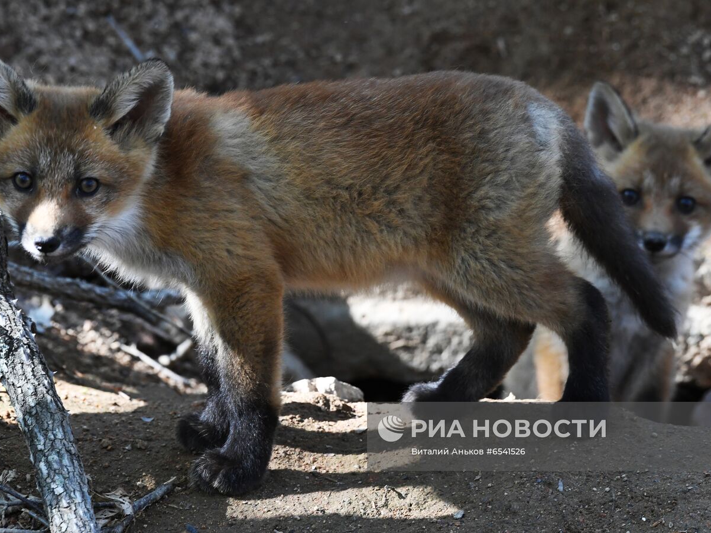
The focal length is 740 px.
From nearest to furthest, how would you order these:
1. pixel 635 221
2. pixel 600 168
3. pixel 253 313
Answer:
pixel 253 313 < pixel 600 168 < pixel 635 221

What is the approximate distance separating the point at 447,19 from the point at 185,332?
4561 millimetres

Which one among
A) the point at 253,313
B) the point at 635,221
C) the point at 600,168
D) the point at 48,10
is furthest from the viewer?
the point at 48,10

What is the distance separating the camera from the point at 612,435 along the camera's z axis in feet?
14.0

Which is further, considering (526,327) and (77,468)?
(526,327)

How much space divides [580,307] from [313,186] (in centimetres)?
168

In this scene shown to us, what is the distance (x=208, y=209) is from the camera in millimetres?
3903

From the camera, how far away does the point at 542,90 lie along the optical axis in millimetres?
8078

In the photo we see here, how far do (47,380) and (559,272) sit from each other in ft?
8.99

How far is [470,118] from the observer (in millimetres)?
4240

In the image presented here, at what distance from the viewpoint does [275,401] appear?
3.91m

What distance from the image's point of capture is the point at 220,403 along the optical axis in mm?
4239

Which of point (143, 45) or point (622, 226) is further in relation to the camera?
point (143, 45)

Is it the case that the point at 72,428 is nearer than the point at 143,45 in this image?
Yes

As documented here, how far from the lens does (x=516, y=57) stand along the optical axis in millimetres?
8145

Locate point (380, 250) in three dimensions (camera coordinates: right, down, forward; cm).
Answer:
(15, -9, 427)

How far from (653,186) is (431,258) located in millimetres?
2643

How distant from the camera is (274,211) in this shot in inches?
162

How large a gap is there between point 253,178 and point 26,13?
485cm

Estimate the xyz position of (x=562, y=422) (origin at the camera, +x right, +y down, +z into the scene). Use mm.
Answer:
(1206, 908, 4306)

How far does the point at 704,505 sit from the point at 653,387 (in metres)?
3.03

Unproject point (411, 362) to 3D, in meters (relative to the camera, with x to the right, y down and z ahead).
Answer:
(0.57, 0.98, 7.59)

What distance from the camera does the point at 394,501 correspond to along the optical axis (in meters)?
3.75
